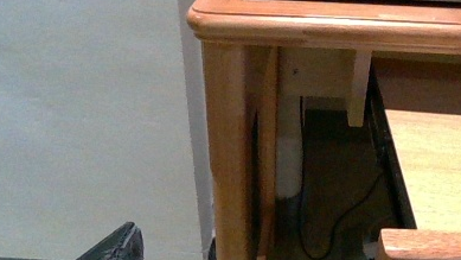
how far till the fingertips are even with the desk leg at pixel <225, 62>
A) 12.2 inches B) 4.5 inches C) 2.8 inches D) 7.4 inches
A
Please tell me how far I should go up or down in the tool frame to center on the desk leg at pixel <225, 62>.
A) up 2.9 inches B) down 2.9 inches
B
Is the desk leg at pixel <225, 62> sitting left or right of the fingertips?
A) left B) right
A
